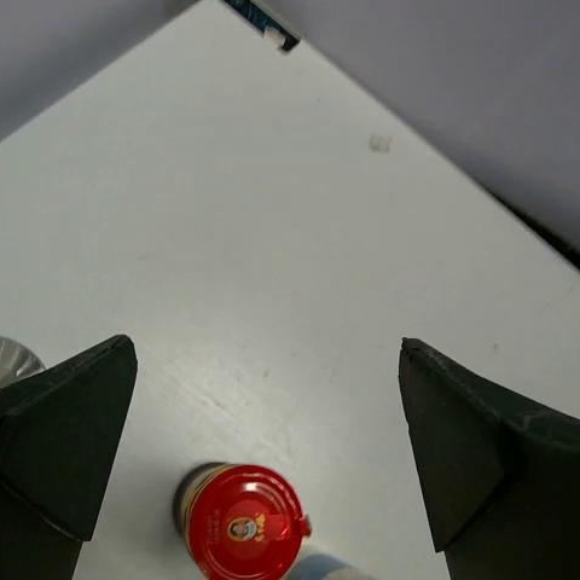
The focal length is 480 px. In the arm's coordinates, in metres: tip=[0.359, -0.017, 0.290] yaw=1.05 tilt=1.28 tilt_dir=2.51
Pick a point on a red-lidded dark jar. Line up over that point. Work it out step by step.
Red-lidded dark jar: pixel (241, 520)
Going straight down, the gripper lands at: (164, 430)
Offset right in the image ≈ 0.032 m
Offset up in the image ≈ -0.059 m
Image right, in the arm's axes = (cos(yaw), sin(yaw)) = (cos(1.05), sin(1.05)) = (0.498, 0.867)
Image up, in the arm's axes = (-sin(yaw), cos(yaw)) = (-0.867, 0.498)
Move = offset right × image right + offset up × image up = 0.032 × (0.498, 0.867) + (-0.059) × (-0.867, 0.498) = (0.067, -0.002) m
Target = tip + move = (0.359, -0.017) + (0.067, -0.002) = (0.426, -0.019) m
Distance to move = √(0.067² + (-0.002)²) = 0.067 m
Lined up to begin with (within 0.02 m)? 0.067 ≥ 0.02, so no
